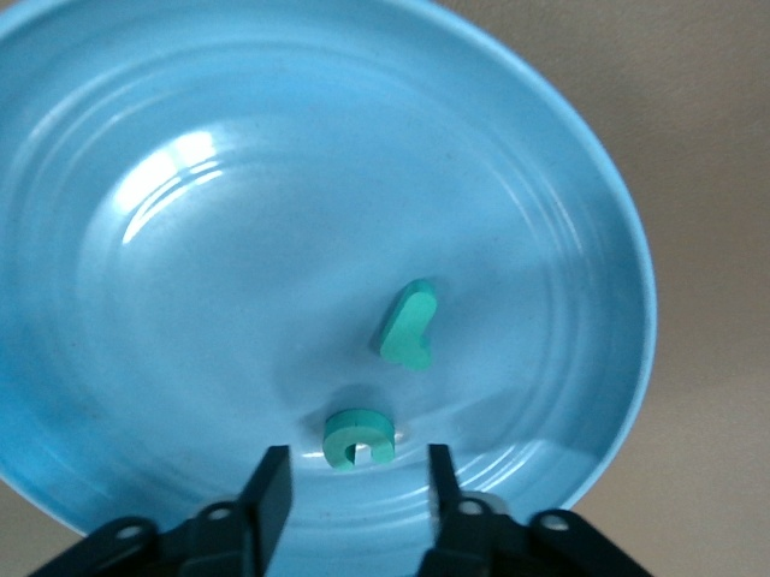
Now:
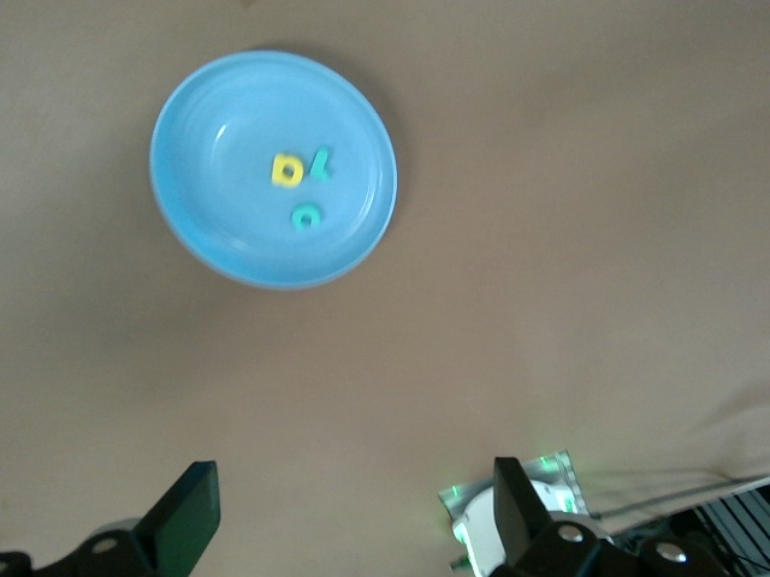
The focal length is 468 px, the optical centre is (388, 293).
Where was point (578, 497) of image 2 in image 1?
out of view
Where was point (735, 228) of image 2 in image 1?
out of view
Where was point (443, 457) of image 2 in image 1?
out of view
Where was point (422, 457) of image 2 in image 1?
out of view
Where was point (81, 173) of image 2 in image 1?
out of view
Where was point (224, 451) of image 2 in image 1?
out of view
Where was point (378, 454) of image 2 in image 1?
out of view
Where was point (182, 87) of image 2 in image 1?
out of view
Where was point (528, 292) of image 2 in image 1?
out of view
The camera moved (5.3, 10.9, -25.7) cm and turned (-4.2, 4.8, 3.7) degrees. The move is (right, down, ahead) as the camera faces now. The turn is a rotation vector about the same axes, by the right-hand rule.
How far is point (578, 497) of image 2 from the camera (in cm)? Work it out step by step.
Same point in image 1: out of view, so can't triangulate
Depth ≈ 70.2 cm
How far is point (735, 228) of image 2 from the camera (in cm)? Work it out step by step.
Same point in image 1: out of view, so can't triangulate
Depth ≈ 47.9 cm
